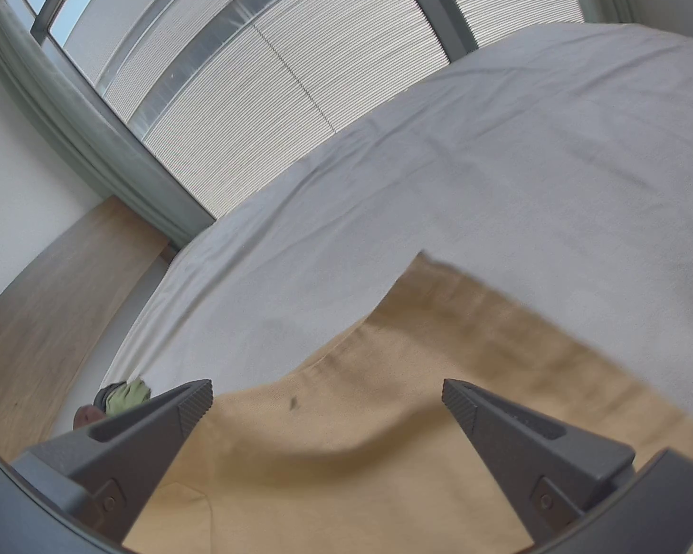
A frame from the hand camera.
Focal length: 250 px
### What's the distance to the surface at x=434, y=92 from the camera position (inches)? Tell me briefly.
The estimated depth of the surface at x=434, y=92 from the camera is 19.9 in.

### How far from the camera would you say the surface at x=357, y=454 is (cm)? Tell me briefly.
Along the camera's viewing axis, the surface at x=357, y=454 is 11.7 cm out.

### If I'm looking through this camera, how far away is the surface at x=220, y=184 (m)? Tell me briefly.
The camera is separated from the surface at x=220, y=184 by 1.009 m.

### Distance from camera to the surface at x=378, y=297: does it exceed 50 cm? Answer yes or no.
No.

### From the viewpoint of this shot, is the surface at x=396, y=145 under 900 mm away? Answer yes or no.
Yes.

